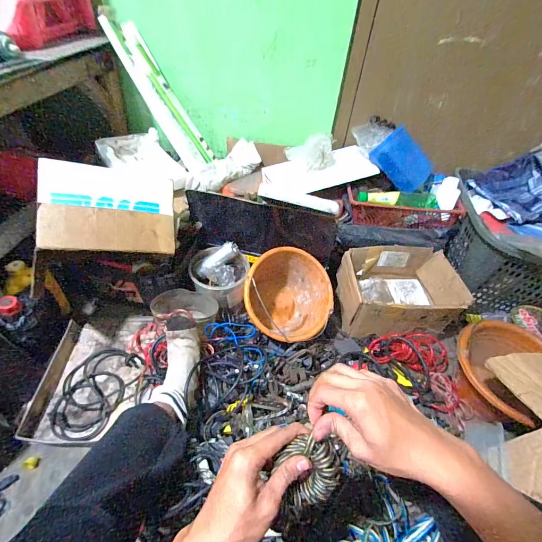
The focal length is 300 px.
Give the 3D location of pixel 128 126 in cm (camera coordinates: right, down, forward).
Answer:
(-48.9, -49.7, 103.6)

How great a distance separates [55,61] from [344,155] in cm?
79.1

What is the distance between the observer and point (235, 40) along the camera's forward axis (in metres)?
0.85

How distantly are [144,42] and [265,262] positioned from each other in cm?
72.7

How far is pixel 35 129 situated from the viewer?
73.4cm

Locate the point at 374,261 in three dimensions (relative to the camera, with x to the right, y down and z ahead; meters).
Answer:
(0.314, -0.030, 0.911)

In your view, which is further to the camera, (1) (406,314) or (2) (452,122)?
(2) (452,122)

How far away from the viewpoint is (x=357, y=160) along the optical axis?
943 millimetres

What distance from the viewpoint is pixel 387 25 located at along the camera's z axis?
0.80m

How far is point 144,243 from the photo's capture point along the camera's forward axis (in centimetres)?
68.6

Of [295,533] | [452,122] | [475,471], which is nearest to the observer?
[475,471]

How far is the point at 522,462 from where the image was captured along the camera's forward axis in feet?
1.77

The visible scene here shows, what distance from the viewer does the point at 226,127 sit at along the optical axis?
40.81 inches

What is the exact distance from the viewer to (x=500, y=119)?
889mm

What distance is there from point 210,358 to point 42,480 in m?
0.42

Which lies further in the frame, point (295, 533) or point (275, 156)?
point (275, 156)

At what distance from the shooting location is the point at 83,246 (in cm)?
62.2

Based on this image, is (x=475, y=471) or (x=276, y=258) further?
(x=276, y=258)

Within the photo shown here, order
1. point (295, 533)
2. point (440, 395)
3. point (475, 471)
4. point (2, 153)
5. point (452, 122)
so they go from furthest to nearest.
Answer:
point (452, 122) → point (440, 395) → point (2, 153) → point (295, 533) → point (475, 471)

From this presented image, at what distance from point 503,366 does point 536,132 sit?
0.71 meters

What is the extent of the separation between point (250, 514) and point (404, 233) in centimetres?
83.9

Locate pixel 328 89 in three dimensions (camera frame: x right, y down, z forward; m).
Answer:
(0.171, -0.539, 0.891)

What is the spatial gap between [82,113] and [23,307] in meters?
0.55
